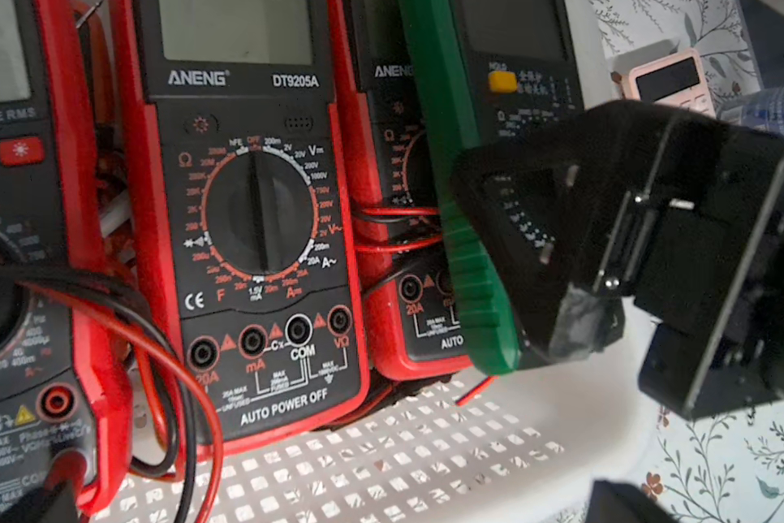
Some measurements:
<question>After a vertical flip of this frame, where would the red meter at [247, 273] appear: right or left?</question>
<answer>left</answer>
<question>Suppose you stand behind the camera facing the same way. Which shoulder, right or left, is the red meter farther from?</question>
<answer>right</answer>
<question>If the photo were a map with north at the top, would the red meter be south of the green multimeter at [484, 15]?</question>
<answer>yes</answer>
